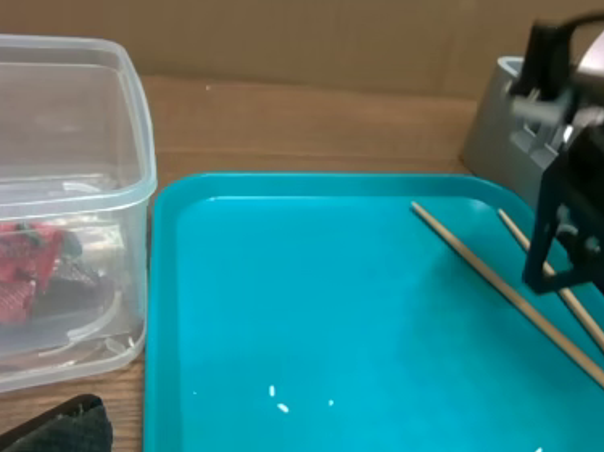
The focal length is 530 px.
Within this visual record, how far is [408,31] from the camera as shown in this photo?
586mm

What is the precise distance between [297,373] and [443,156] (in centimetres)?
31.1

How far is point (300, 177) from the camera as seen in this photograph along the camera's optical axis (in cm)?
41.9

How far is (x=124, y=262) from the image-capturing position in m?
0.251

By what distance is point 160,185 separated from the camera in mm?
413

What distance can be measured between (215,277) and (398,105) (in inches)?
13.93

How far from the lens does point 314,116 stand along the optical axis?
54.5cm

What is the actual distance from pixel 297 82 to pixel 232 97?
0.285 ft

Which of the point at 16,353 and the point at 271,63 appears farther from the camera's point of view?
the point at 271,63

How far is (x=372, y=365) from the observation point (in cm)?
29.3

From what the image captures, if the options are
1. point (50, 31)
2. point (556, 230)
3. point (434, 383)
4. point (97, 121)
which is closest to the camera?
point (556, 230)

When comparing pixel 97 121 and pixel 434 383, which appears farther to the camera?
pixel 97 121

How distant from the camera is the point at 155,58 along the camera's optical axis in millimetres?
569

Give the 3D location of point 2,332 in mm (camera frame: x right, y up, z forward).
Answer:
(-140, -50, 261)

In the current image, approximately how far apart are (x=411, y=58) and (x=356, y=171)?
215mm

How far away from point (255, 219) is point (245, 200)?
2.5 centimetres

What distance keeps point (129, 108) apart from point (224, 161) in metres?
0.173

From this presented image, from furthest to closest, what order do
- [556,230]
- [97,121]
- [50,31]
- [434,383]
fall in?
[50,31] → [97,121] → [434,383] → [556,230]

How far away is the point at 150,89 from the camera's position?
0.548m

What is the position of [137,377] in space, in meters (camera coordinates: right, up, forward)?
(-0.083, -0.077, 0.276)

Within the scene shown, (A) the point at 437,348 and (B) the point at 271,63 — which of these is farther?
(B) the point at 271,63

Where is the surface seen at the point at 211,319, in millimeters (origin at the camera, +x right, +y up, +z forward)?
(-51, -54, 309)

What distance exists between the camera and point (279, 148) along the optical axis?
484 millimetres
